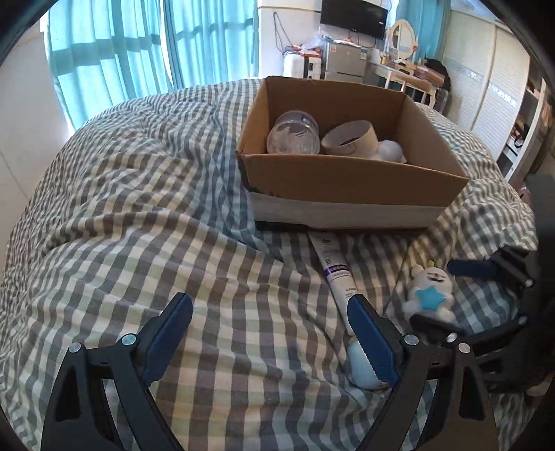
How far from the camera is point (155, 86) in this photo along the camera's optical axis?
1.214 meters

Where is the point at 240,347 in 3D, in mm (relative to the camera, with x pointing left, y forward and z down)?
(17, 117, 67)

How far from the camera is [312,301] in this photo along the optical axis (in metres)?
0.175

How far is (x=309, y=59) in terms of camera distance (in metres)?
1.283

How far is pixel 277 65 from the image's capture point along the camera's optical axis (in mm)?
1616

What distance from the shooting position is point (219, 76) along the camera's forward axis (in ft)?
5.605

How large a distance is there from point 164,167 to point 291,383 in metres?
0.253

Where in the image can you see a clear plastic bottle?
(293, 133)

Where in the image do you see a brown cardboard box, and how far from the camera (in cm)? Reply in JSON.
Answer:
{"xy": [350, 173], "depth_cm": 14.7}

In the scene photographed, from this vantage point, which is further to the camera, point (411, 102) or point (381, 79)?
point (381, 79)

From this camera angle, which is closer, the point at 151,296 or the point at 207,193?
the point at 151,296

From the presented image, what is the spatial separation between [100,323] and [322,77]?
209.4 centimetres

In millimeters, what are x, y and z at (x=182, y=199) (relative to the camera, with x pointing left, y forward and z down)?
(92, 210, -40)

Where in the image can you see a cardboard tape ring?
(350, 138)

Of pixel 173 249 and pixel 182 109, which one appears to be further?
pixel 182 109

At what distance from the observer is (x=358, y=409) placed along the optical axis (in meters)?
0.112

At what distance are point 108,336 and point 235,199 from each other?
0.642 ft

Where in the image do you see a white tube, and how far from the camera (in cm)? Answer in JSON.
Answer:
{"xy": [334, 263], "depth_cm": 19.3}

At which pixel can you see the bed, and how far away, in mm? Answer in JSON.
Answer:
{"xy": [145, 222], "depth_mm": 156}

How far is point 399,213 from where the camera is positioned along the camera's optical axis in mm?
181

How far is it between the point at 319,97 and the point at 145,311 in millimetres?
315

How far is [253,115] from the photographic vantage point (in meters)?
0.181
